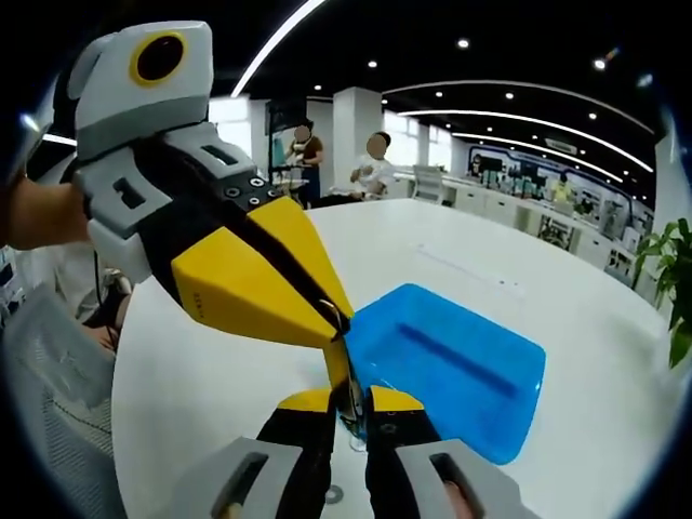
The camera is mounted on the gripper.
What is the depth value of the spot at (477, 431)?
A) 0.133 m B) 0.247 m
A)
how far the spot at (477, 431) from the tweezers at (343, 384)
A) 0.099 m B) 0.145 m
B)
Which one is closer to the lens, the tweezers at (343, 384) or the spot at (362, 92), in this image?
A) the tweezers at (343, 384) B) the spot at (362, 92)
A)
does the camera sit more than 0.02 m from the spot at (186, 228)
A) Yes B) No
A)
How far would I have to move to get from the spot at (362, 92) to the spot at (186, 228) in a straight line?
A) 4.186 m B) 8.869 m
A)
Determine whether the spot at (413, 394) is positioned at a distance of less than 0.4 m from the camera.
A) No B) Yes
B)
